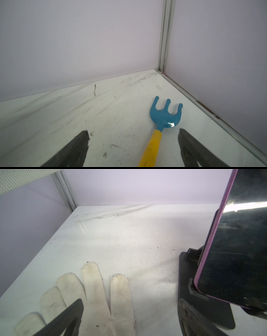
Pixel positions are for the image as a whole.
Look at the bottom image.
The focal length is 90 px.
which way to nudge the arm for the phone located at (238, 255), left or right right
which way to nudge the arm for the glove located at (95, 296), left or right left
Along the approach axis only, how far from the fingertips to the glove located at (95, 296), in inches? 1.8 inches
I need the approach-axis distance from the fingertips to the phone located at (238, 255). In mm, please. 22 millimetres
